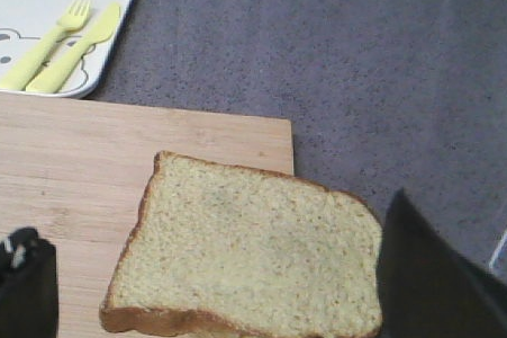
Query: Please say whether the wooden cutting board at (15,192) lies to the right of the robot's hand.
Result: No.
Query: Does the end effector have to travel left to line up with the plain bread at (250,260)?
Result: No.
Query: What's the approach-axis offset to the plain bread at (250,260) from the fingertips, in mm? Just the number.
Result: 150
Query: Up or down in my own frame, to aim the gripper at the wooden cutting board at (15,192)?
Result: down
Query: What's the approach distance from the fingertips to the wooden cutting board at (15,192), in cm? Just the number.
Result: 20.5
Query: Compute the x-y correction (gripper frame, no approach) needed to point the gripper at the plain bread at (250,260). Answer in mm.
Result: 21 to the right and 106 down
